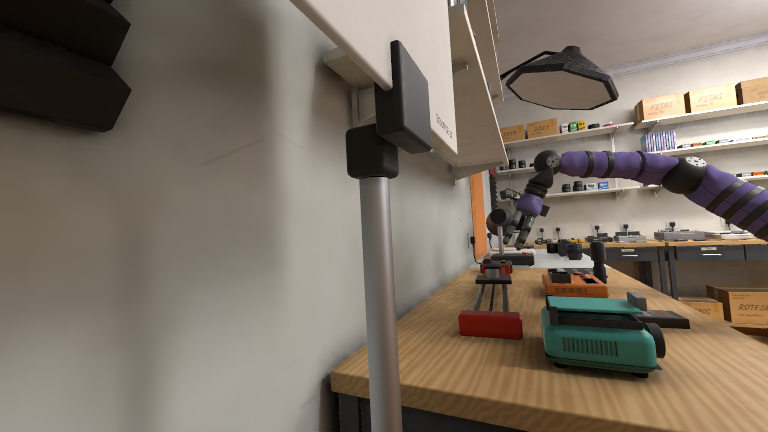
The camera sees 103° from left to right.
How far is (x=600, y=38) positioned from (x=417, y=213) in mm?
2828

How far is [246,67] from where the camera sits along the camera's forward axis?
1.221 feet

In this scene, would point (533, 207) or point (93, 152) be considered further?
point (533, 207)

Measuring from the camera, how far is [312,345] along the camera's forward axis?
0.45 meters

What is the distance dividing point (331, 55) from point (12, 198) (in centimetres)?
41.4

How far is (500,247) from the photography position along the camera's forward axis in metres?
1.59

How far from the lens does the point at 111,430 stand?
9.10 inches

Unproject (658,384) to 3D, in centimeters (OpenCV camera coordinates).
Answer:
(33.2, 20.4, 36.9)

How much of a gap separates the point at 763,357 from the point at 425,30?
24.72 inches

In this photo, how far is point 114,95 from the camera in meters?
0.22

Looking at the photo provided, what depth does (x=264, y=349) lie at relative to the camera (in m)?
0.37

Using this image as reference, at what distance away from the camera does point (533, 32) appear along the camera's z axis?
2.46 meters

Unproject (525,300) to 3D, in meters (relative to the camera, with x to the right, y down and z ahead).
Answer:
(0.377, 0.225, 0.812)

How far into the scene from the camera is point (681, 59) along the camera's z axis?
9.440 ft

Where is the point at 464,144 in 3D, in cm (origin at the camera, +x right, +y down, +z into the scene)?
(27.2, -24.1, 103.0)

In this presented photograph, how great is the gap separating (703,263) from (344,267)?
3.76 metres

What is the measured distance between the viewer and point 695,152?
2.82 meters

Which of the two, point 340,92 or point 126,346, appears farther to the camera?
point 340,92

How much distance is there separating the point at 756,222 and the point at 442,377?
826 mm

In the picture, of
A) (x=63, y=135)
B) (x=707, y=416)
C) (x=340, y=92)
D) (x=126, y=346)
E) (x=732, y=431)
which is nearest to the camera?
(x=63, y=135)

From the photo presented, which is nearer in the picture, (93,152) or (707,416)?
(93,152)

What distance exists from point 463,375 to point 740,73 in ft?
13.50

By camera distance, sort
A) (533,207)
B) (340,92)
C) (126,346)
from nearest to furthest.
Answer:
(126,346) < (340,92) < (533,207)
